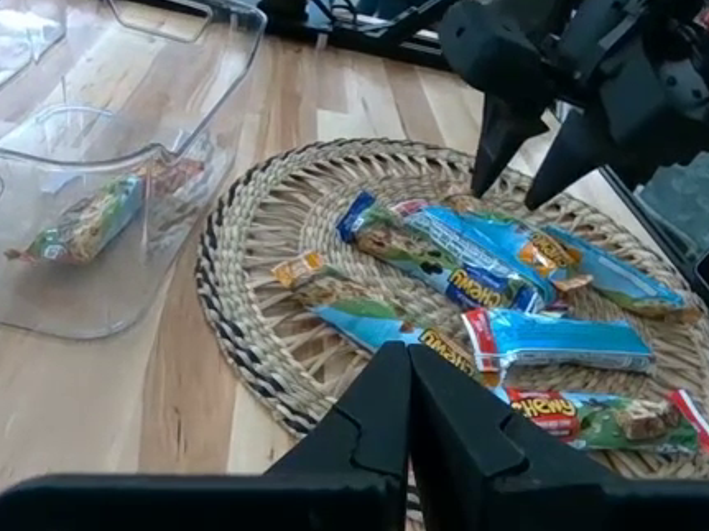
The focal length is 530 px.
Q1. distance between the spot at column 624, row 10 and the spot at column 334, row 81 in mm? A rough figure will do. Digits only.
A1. 392

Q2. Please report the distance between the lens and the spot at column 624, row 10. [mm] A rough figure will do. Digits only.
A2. 267

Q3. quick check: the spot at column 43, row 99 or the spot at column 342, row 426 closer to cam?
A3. spot at column 342, row 426

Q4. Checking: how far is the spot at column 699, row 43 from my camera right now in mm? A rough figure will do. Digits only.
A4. 258

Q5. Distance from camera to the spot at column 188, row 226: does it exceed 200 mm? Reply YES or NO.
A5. YES

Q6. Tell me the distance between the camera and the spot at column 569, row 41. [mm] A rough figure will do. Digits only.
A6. 284

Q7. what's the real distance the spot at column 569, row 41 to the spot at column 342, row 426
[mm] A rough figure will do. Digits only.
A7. 282

